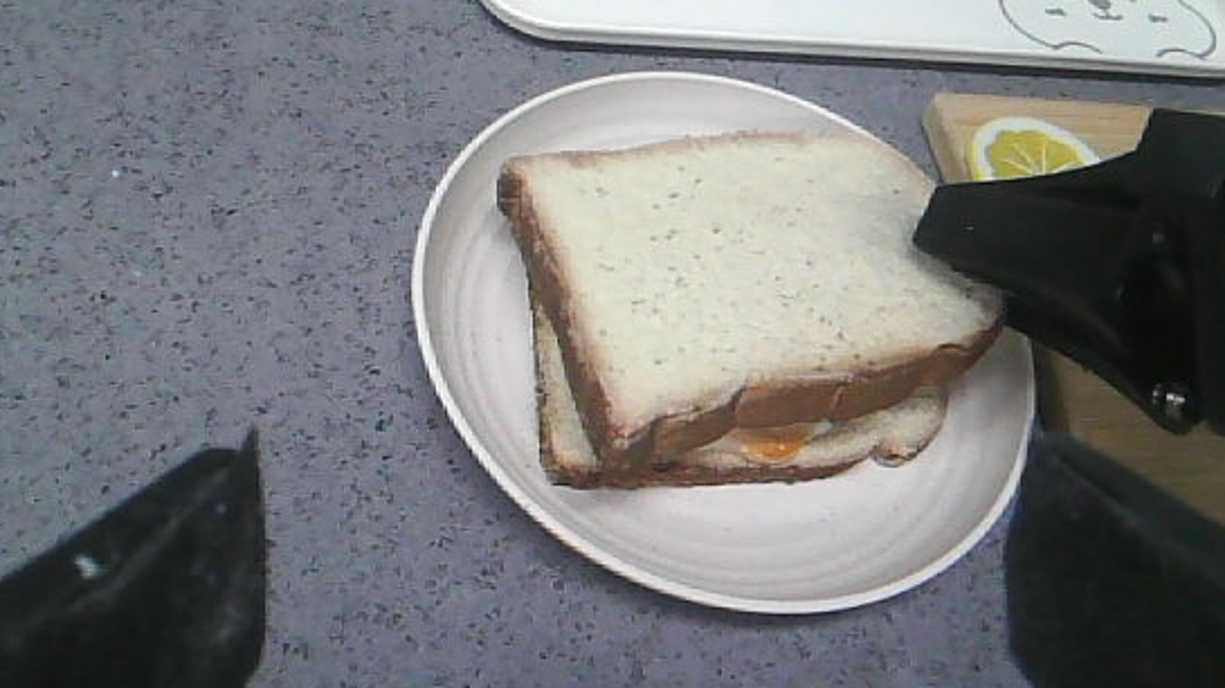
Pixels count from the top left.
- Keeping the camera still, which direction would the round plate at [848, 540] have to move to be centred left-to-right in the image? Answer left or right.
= left
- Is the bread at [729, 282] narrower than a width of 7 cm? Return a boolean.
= false
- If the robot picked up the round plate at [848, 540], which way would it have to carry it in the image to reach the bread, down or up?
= up
